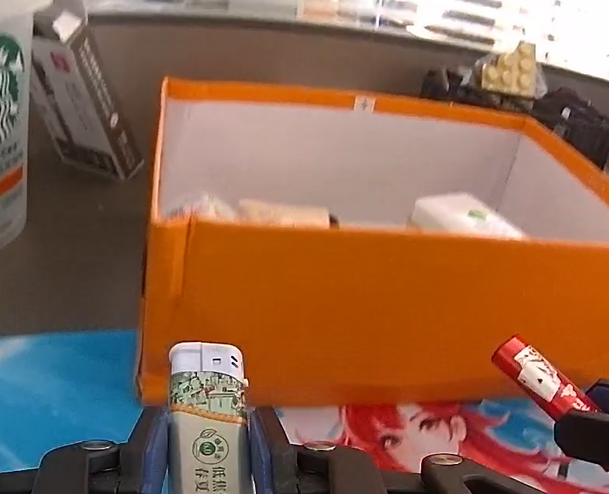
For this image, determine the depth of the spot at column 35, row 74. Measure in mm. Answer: approx. 387 millimeters
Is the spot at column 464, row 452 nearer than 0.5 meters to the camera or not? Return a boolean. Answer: true
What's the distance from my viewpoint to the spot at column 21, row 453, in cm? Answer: approx. 22.4 centimeters
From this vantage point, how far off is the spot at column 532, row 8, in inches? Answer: approx. 21.2 inches
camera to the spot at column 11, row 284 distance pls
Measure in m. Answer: approx. 0.326 meters
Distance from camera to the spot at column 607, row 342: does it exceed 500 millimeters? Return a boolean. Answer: false
